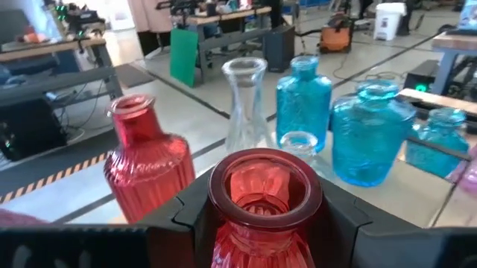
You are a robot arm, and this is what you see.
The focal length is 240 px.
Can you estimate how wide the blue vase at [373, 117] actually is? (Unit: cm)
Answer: about 6.8 centimetres
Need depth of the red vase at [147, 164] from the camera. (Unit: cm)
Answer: about 15.1 centimetres
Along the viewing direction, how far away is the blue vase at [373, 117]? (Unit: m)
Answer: about 0.206 metres
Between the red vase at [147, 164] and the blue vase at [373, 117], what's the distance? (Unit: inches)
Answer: about 7.2 inches
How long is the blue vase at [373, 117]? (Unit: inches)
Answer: about 4.0 inches
